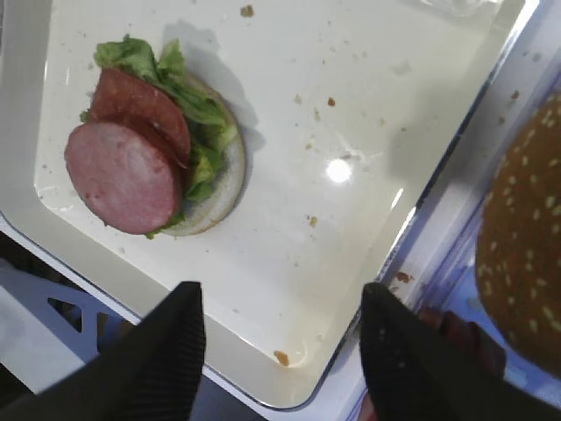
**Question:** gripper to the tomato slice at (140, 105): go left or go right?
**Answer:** Left!

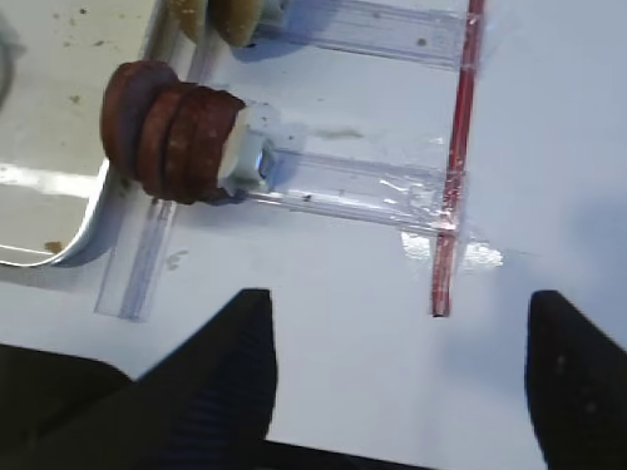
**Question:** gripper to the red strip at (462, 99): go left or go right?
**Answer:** Right!

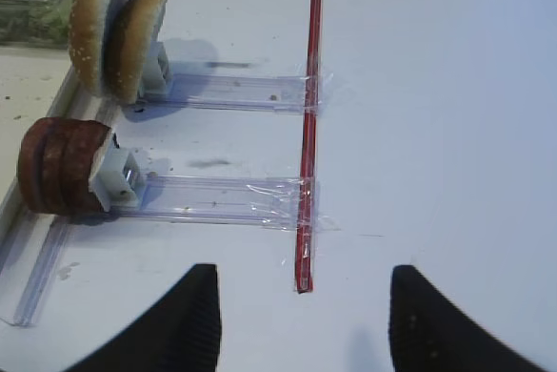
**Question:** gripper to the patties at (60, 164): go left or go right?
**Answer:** Left!

